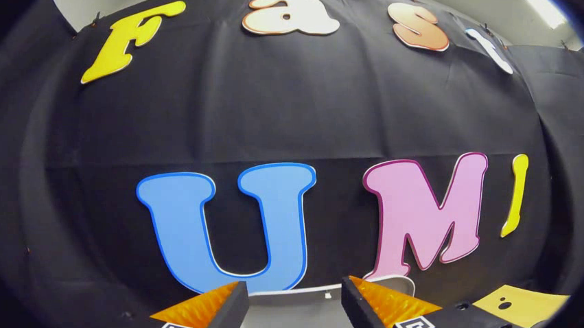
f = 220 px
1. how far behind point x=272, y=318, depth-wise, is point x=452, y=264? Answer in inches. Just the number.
8.7
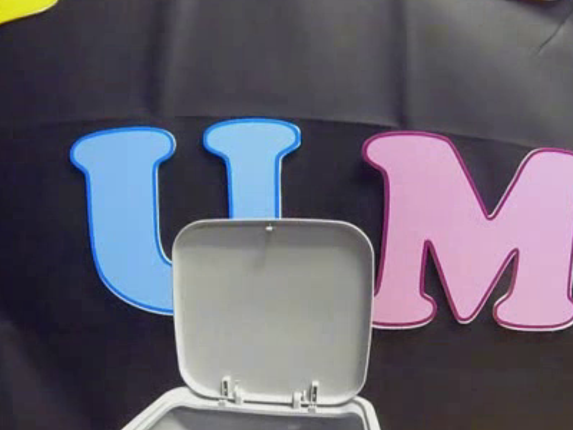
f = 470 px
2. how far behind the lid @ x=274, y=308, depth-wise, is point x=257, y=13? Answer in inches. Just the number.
7.7
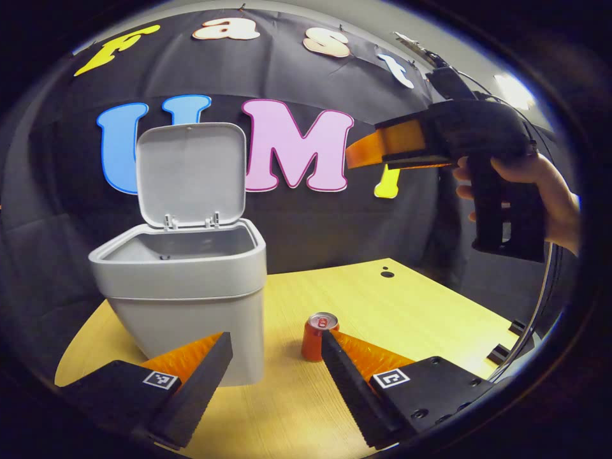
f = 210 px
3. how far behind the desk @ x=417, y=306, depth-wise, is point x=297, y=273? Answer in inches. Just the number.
8.1
